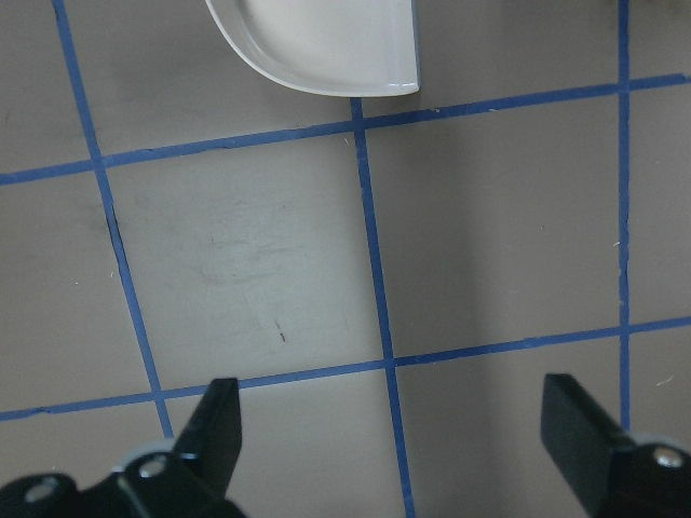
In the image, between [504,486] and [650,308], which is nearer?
[650,308]

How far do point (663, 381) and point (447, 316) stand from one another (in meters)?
0.242

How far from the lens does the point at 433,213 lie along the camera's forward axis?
47.8 centimetres

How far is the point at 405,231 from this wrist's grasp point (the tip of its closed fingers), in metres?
0.331

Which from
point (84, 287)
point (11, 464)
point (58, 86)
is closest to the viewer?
point (58, 86)

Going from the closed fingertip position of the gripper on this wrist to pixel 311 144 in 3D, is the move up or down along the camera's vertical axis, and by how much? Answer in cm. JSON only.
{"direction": "up", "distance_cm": 14.2}

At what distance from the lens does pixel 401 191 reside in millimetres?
473

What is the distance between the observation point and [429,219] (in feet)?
1.573

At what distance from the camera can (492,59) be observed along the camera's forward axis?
445 millimetres

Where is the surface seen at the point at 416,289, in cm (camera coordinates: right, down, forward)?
(6.1, 3.2, 49.7)

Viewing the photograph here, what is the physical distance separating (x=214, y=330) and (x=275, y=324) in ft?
0.203

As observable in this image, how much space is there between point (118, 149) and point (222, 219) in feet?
0.367

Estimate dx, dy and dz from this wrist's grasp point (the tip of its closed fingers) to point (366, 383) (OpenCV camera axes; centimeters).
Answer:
(0.1, 9.1, 36.2)

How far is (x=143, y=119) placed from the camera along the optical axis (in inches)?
17.82

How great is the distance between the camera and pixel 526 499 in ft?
1.833

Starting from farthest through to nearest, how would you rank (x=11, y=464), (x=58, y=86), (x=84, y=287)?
(x=11, y=464) > (x=84, y=287) > (x=58, y=86)

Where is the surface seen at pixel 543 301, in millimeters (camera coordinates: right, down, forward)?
(188, 44, 502)

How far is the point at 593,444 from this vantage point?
0.364 feet

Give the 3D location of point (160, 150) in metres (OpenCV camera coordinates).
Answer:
(-0.177, -0.098, 0.460)

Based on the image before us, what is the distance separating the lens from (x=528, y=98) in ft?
1.489

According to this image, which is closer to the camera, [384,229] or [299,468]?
[384,229]

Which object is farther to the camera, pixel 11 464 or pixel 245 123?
pixel 11 464

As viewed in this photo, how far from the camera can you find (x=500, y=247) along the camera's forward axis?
48.7 cm

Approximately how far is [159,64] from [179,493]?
17.16 inches

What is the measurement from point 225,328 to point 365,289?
14.5 centimetres

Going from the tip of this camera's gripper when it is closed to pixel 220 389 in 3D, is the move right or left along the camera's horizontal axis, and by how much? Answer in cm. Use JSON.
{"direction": "left", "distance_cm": 4.6}

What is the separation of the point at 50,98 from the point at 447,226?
378mm
